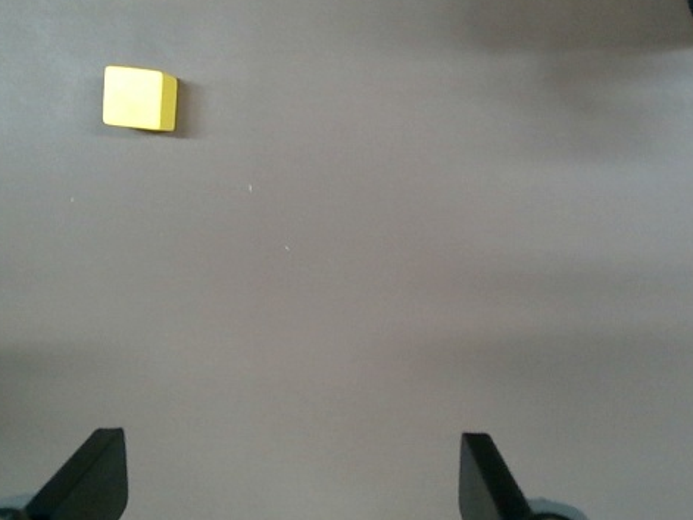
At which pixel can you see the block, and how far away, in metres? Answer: [139, 100], 0.475 m
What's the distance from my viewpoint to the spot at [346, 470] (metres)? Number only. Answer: 0.608
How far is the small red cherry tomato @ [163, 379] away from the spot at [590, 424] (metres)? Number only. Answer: not visible
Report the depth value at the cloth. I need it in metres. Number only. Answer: not in view
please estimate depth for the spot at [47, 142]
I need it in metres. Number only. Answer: 0.532
